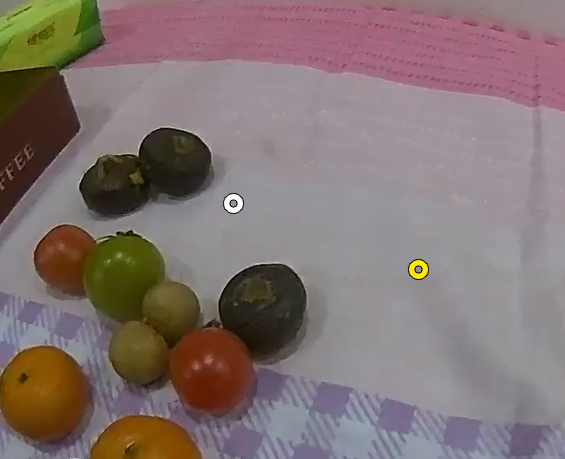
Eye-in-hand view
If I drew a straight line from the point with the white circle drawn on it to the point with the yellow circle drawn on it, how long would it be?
About 10.3 cm.
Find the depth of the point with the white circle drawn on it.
About 26.9 cm.
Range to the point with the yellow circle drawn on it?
About 22.5 cm.
